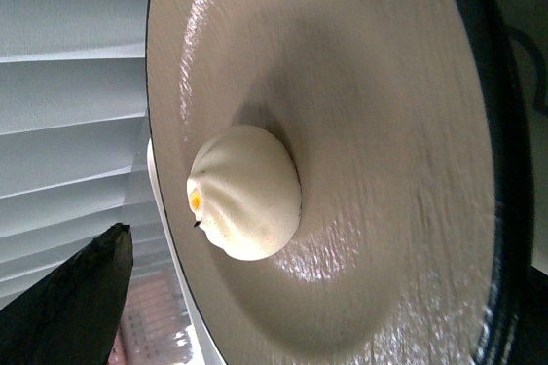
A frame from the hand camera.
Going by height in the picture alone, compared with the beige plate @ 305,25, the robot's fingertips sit lower.
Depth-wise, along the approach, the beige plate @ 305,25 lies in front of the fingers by 2 in.
